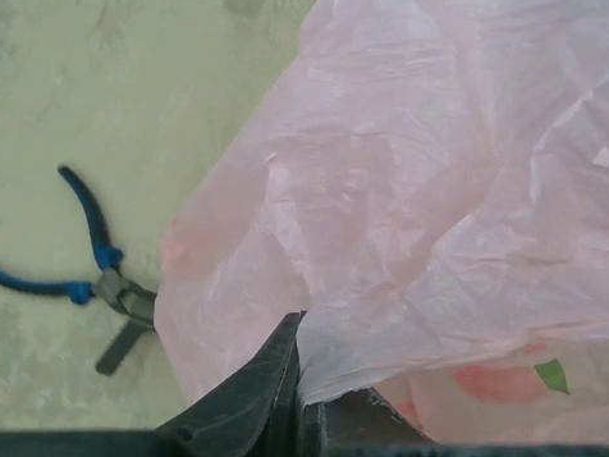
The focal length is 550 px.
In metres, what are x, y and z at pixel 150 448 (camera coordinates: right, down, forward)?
(-0.009, 0.013, 0.033)

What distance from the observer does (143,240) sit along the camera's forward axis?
489 mm

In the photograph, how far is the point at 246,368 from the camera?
0.103 m

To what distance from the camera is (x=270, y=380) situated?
96 millimetres

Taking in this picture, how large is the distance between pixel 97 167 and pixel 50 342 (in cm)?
16.0

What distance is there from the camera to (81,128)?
0.529 meters

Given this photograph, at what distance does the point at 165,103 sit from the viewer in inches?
20.69

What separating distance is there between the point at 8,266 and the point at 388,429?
0.501 meters

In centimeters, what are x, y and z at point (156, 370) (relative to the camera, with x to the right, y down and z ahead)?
(-12.0, 11.6, 45.4)

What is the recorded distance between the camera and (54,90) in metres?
0.546

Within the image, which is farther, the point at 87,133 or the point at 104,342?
the point at 87,133

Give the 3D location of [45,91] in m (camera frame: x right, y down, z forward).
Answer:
(-0.249, -0.132, 0.547)

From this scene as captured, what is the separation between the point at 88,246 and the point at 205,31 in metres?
0.232

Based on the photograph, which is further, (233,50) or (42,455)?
(233,50)

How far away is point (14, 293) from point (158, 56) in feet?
0.831

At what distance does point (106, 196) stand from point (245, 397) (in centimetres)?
45.3

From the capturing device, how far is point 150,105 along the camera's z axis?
1.728 feet

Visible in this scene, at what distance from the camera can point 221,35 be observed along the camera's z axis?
1.769 feet

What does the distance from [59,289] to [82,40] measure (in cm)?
25.4

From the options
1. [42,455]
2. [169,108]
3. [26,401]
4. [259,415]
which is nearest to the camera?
[42,455]

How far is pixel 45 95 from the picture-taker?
54.5 cm

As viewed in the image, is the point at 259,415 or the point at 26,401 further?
the point at 26,401

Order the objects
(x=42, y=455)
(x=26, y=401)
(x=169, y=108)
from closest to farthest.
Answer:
1. (x=42, y=455)
2. (x=26, y=401)
3. (x=169, y=108)
